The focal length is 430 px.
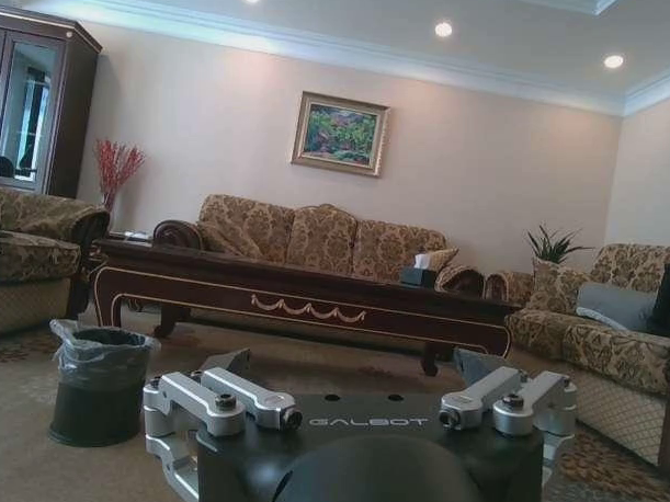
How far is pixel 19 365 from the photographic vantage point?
1.548 m

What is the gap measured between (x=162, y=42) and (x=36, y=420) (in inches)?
136.58

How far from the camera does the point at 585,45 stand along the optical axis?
3.309m

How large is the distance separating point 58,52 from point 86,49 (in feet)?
0.852

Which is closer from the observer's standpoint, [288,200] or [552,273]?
[552,273]

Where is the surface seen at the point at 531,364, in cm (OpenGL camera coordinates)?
(100.6, -58.2, -218.2)

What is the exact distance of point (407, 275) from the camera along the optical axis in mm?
2054

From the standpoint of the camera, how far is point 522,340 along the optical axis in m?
2.251

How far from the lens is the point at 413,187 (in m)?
3.820

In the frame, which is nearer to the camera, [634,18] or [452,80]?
[634,18]

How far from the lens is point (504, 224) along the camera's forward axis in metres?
3.848

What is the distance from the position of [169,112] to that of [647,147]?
13.378ft

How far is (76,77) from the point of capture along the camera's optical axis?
133.02 inches

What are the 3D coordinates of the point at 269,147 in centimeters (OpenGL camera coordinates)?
(-57.3, 90.4, -374.9)

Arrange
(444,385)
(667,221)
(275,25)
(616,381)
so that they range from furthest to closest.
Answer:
(275,25) → (667,221) → (444,385) → (616,381)

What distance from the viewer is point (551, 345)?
2.014m

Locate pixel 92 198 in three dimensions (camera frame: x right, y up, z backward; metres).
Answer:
(-2.027, 0.436, -3.563)

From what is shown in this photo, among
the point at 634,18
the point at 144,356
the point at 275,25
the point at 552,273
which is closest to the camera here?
the point at 144,356

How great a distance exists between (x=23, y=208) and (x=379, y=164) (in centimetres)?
261.8

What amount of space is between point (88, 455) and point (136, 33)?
12.254ft

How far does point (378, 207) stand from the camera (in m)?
3.802

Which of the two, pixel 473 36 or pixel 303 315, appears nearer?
pixel 303 315

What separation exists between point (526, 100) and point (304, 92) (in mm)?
2014
